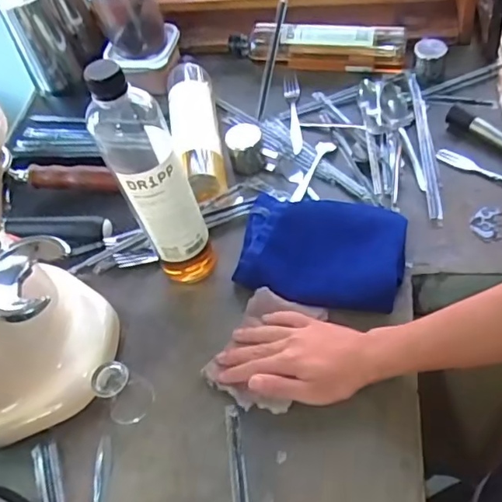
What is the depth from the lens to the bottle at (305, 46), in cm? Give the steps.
Edges: (227, 44), (406, 48)
Real size across the view ≈ 27.6 cm
Size in the image = √((406 − 227)² + (48 − 44)²) = 179 px
Focal length ≈ 540 px
Distance = focal length × real size ÷ size in the image = 540 × 27.6 ÷ 179 = 83.3 cm
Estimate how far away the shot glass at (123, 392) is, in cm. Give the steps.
Edges: (105, 363), (143, 419)
Real size across the view ≈ 6.6 cm
Size in the image = √((143 − 105)² + (419 − 363)²) = 68 px
Distance = focal length × real size ÷ size in the image = 540 × 6.6 ÷ 68 = 52.4 cm
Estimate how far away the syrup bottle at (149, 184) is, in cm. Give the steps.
Edges: (95, 60), (207, 276)
Real size across the view ≈ 24.3 cm
Size in the image = √((207 − 95)² + (276 − 60)²) = 243 px
Distance = focal length × real size ÷ size in the image = 540 × 24.3 ÷ 243 = 54.0 cm
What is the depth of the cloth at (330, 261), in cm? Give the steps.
Edges: (242, 245), (404, 262)
Real size across the view ≈ 19.0 cm
Size in the image = √((404 − 242)² + (262 − 245)²) = 163 px
Distance = focal length × real size ÷ size in the image = 540 × 19.0 ÷ 163 = 62.9 cm
